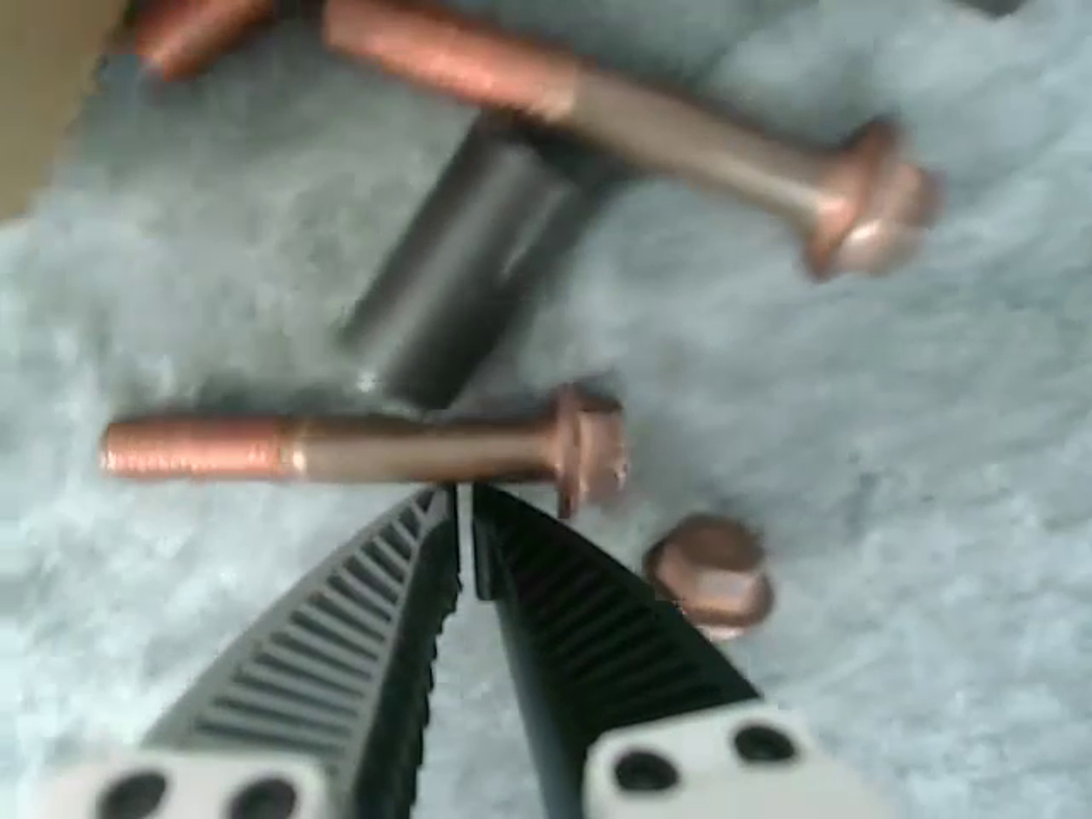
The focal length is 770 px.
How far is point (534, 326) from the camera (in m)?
0.112
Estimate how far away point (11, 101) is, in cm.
9.1
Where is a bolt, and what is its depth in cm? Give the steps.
Position in the image: (377, 447)
Endpoints: (140, 479), (625, 445)
Size in pixels = sqrt((625 - 140)**2 + (479 - 445)**2) = 486 px
Physical size ~ 7.5 cm
Depth = focal length * physical size / size in pixels = 770 * 7.5 / 486 = 11.9 cm
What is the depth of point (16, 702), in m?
0.140
